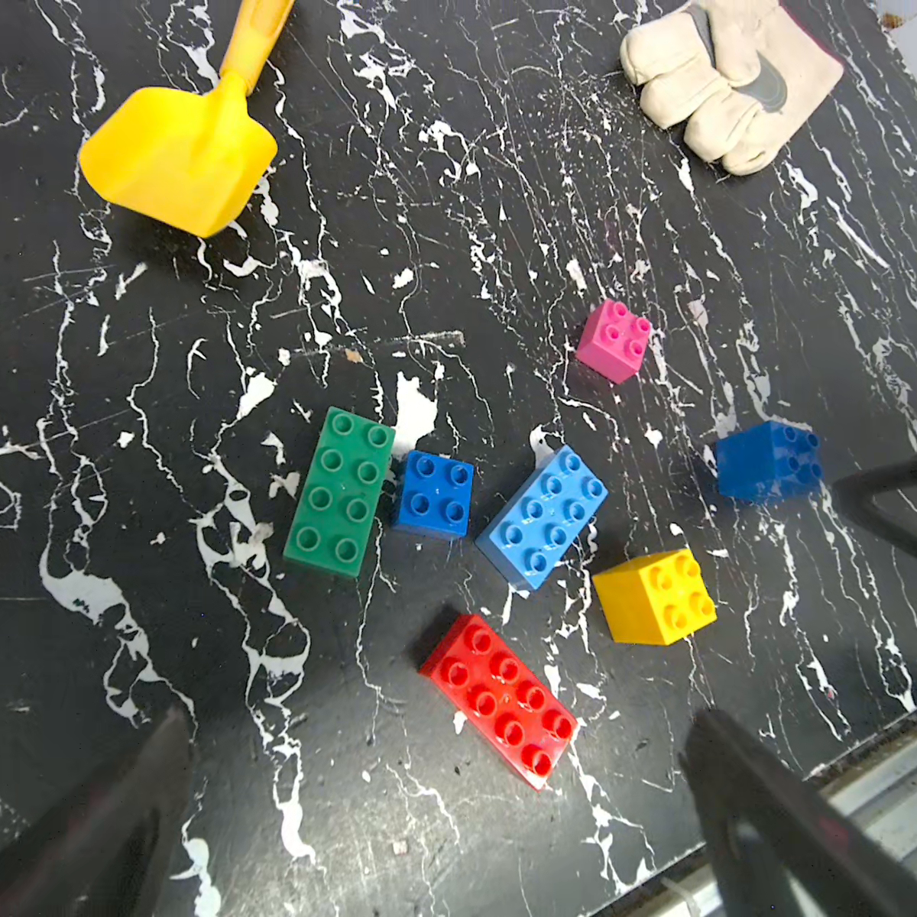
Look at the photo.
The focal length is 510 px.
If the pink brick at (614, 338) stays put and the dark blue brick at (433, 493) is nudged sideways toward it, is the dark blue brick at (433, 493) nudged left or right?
Right
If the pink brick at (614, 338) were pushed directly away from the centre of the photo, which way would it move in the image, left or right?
Right
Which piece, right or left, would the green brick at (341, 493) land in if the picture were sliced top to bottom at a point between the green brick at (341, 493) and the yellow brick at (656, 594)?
Left
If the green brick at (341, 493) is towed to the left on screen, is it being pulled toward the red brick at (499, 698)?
No
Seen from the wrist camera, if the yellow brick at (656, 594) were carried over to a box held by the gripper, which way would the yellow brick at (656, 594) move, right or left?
Left
